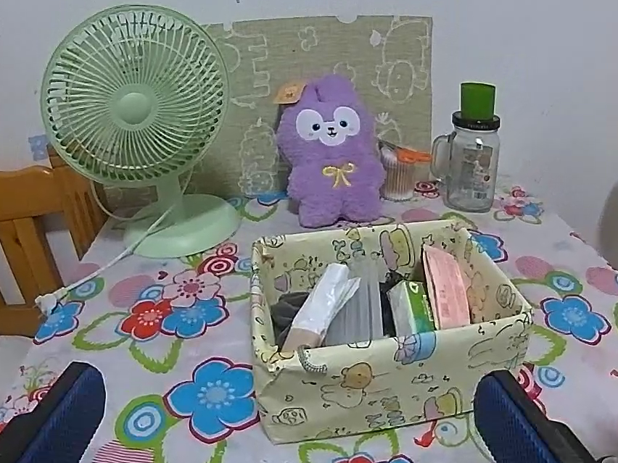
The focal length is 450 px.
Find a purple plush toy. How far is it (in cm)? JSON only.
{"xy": [327, 130], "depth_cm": 61.1}
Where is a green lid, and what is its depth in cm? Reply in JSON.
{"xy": [476, 97], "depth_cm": 56.3}
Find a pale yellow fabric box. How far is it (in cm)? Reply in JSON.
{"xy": [392, 382], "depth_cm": 28.0}
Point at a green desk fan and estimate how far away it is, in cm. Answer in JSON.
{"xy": [134, 87], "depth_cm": 43.4}
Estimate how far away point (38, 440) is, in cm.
7.4
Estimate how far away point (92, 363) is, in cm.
40.6
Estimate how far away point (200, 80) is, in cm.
46.1
